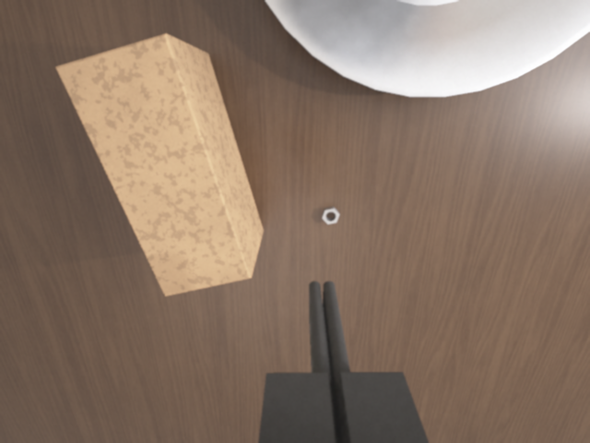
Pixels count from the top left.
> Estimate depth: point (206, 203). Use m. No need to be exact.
Around 0.14 meters
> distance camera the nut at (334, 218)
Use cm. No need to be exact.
Around 20 centimeters
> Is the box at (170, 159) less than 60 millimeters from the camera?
No
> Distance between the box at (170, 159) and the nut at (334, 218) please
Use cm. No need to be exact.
Around 11 centimeters
